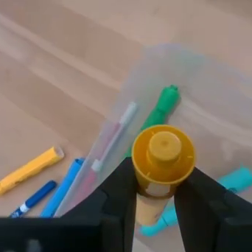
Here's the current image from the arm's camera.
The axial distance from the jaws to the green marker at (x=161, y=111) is 14.4 centimetres.
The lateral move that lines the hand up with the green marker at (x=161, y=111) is 1.9 centimetres to the right.
